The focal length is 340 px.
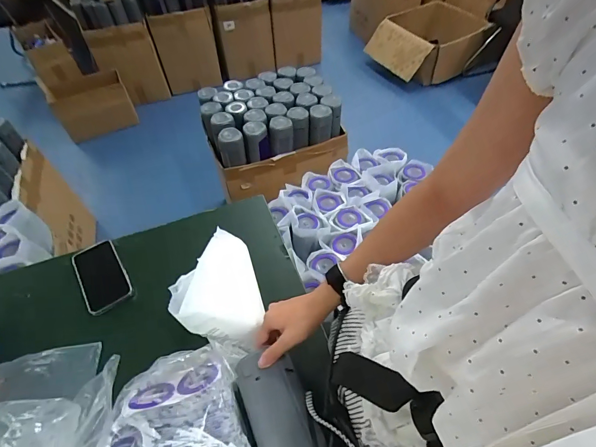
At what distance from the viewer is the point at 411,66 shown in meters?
2.444

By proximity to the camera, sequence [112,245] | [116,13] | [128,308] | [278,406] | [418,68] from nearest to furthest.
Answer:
1. [278,406]
2. [128,308]
3. [112,245]
4. [116,13]
5. [418,68]

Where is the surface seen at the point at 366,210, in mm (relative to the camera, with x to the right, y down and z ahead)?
(183, -36, 902)

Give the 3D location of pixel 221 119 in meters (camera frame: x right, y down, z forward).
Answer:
(-0.272, -0.367, 1.188)

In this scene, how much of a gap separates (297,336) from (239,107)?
40.08 inches

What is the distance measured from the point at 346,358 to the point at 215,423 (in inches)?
9.14

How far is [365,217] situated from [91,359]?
0.666m

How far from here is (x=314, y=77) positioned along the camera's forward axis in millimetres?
1407

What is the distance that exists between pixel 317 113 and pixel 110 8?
144.9cm

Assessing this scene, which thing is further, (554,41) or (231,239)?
(231,239)

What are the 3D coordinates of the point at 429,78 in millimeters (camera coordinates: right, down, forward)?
(988, -1088, 2523)

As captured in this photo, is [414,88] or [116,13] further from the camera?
[414,88]

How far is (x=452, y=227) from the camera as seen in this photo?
321 mm

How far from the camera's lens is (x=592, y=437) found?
144 millimetres

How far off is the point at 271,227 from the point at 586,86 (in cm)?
60.8

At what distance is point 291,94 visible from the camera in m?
1.299

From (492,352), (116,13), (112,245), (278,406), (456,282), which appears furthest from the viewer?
(116,13)

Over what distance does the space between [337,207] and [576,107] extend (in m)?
0.739

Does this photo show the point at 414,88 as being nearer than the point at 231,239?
No

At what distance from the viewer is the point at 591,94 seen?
0.165 metres

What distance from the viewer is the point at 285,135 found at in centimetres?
120.1

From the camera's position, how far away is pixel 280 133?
46.39 inches

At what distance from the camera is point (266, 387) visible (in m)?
0.495
